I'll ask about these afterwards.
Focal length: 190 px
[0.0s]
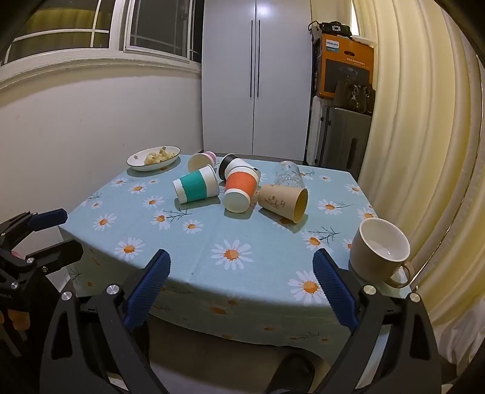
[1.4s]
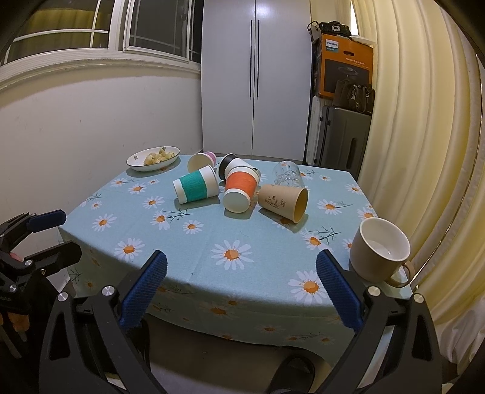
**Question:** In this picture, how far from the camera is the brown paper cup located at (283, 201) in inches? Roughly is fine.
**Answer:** 13 inches

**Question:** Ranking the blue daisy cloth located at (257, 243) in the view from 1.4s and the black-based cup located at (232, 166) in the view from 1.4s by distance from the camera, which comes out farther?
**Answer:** The black-based cup

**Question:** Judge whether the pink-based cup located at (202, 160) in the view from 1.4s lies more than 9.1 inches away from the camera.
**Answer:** Yes

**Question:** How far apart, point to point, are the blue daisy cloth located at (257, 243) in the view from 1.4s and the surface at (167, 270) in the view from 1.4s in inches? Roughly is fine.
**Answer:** 6 inches

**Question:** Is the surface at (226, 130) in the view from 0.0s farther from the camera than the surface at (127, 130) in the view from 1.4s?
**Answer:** Yes

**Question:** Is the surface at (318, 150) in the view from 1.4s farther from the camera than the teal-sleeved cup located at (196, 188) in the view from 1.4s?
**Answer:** Yes

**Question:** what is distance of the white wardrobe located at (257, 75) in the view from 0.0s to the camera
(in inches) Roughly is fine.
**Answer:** 53 inches

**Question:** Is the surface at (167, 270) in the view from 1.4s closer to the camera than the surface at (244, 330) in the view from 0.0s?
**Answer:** Yes

